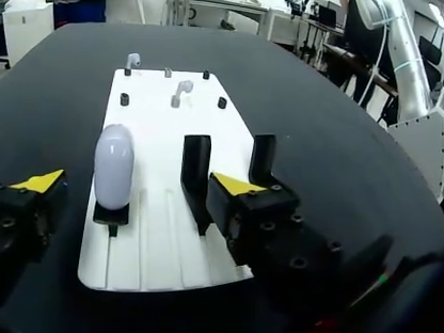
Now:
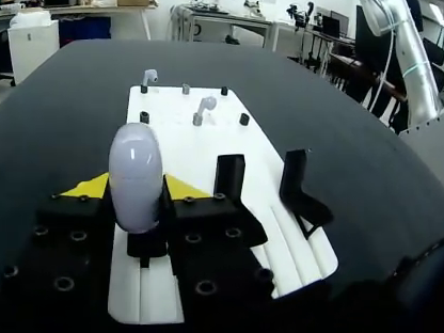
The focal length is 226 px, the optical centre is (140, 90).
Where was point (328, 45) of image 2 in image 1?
[323, 34]
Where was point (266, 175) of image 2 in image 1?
[238, 157]
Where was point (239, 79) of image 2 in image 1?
[223, 64]
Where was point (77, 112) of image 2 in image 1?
[63, 93]
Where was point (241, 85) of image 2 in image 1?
[224, 70]
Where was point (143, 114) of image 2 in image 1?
[123, 96]
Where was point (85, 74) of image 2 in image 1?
[74, 57]
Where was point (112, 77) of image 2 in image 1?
[97, 61]
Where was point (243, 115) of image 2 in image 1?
[221, 99]
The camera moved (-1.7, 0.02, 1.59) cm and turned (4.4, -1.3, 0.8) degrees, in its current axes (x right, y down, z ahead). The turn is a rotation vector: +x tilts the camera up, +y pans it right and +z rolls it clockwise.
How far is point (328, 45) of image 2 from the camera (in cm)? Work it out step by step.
Match in image 1: (323, 34)
Lens distortion: too large to triangulate
Estimated depth: about 244.3 cm
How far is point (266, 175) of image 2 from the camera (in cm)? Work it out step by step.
Match in image 1: (238, 157)
Lens distortion: too large to triangulate
Estimated depth: about 17.2 cm
